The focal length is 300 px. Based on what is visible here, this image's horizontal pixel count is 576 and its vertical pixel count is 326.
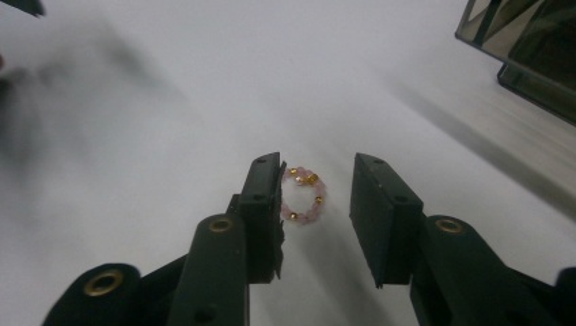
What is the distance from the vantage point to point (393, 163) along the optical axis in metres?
0.14

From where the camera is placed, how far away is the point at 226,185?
147 mm

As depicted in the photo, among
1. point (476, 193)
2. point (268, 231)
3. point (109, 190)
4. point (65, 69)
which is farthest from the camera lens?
point (65, 69)

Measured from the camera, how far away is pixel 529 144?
0.14 m

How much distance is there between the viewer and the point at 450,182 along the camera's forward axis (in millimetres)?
135

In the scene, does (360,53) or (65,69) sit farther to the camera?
(65,69)

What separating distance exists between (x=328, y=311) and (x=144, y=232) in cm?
9.0

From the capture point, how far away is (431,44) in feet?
0.60

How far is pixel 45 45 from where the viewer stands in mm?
229

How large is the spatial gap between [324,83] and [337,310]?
4.77 inches

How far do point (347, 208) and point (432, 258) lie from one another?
7.3 cm

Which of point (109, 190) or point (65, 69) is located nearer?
point (109, 190)

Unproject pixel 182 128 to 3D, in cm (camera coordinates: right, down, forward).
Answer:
(-6.0, -2.0, 16.9)

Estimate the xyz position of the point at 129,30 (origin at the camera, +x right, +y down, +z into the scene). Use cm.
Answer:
(-12.2, -10.2, 22.6)

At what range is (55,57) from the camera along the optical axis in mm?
219

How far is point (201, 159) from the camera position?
0.513 feet

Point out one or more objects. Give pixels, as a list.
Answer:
- bead ring (303,196)

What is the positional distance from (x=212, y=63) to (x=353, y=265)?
15.3 cm
